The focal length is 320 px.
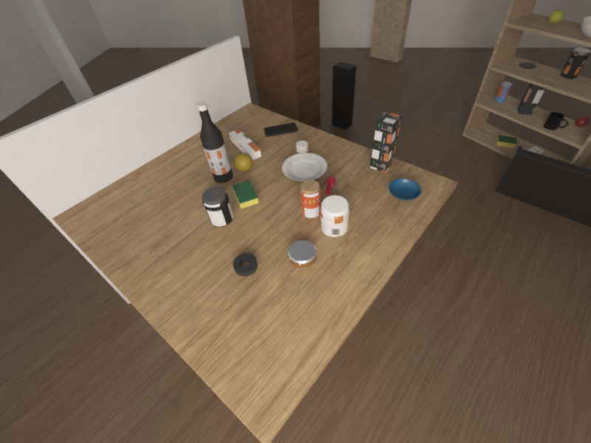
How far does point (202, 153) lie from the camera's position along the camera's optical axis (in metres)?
1.35

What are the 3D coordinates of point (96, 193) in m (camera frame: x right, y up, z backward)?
(-0.764, 0.106, -1.222)

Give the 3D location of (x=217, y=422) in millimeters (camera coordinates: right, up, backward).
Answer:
(-301, -778, -1230)

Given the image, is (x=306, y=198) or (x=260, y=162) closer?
(x=306, y=198)

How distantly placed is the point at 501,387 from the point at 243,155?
4.425ft

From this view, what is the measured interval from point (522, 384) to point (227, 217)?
4.293 feet

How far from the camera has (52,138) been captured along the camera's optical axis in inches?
40.81

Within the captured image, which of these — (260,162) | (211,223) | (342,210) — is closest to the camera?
(342,210)

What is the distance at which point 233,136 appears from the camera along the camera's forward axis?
1.36m

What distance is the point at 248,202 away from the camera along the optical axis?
1106 mm

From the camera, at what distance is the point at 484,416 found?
1.19 m

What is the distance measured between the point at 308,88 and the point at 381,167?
52.64 inches

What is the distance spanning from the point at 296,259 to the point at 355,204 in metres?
0.32

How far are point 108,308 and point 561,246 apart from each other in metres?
2.35

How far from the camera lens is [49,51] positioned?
1.48 metres

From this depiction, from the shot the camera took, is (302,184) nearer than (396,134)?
Yes

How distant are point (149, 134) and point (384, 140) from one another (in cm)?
92.2

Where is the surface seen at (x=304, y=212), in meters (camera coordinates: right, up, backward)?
(0.030, 0.030, -1.047)

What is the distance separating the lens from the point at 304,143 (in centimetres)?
130.0

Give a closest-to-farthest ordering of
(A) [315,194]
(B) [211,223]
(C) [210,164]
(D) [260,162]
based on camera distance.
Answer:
(A) [315,194] → (B) [211,223] → (C) [210,164] → (D) [260,162]

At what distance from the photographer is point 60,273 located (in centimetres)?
176.3

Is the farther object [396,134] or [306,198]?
[396,134]

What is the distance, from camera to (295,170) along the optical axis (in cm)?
123.2
